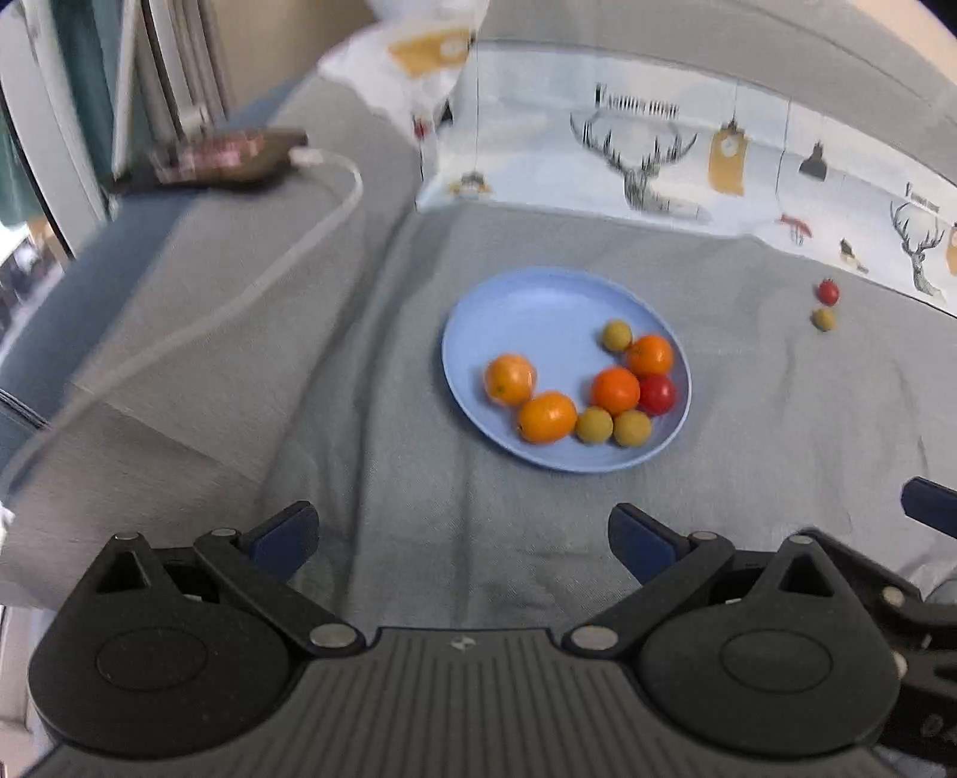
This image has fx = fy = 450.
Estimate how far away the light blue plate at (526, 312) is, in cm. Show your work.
True span ~ 19.9 cm
Edges: (444, 323), (687, 418)
Apparent span = sqrt((687 - 444)**2 + (418 - 323)**2) = 261 px
Depth = focal length * true span / apparent span = 450 * 19.9 / 261 = 34.3 cm
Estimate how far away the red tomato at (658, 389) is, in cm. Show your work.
True span ~ 3.1 cm
Edges: (656, 416), (660, 374)
Apparent span = sqrt((660 - 656)**2 + (416 - 374)**2) = 42 px
Depth = focal length * true span / apparent span = 450 * 3.1 / 42 = 33.2 cm
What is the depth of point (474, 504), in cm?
27.9
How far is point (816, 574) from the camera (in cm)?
6.8
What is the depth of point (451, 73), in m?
0.472
